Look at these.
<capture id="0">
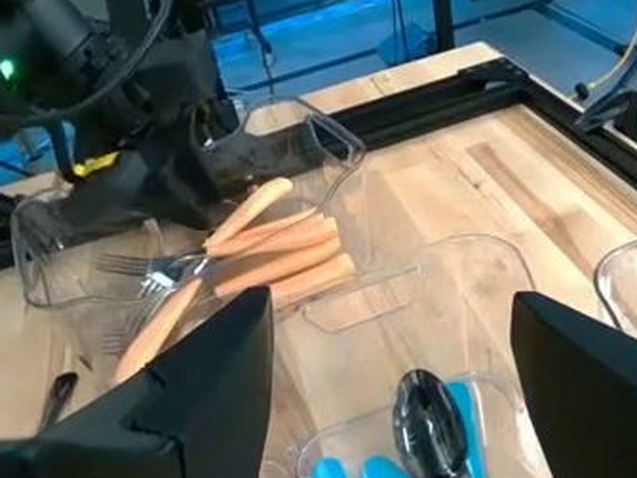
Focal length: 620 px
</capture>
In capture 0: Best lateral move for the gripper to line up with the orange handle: left.
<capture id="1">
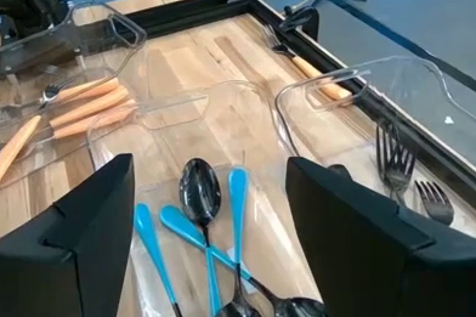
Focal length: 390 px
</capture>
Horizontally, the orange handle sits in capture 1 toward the left.
